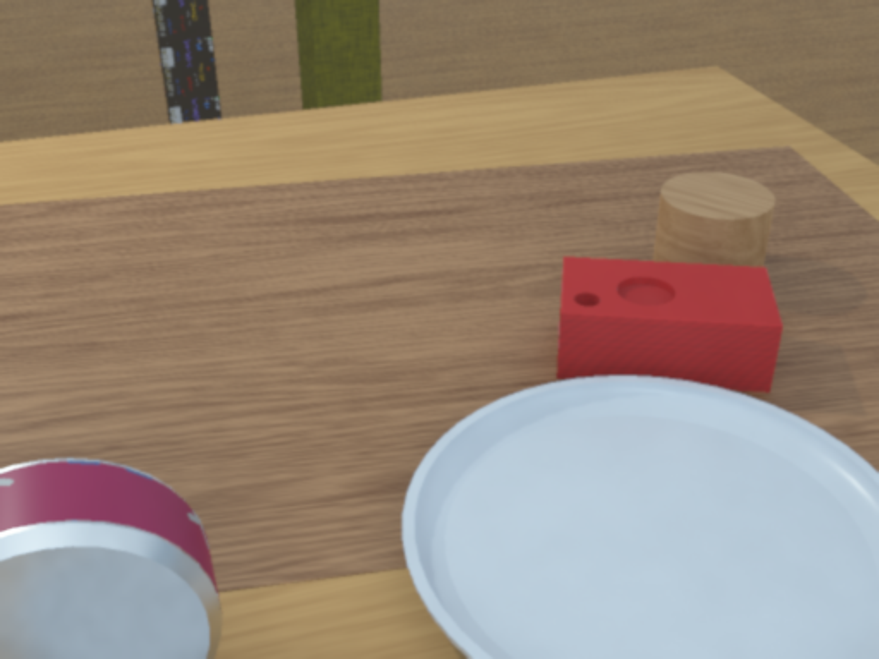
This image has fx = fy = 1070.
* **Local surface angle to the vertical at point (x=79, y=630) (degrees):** 0 degrees
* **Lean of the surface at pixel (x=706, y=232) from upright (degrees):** 0 degrees
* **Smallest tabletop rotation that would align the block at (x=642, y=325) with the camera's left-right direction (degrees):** 7 degrees
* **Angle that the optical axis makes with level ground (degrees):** 32 degrees
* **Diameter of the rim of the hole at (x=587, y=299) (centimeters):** 1.2cm
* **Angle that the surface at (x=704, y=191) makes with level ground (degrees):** 0 degrees
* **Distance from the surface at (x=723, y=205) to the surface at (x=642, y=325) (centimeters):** 10.4cm
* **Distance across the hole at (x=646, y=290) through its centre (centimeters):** 2.5cm
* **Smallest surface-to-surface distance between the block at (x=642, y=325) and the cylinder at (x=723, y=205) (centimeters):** 2.8cm
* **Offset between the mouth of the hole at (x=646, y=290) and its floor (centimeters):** 0.4cm
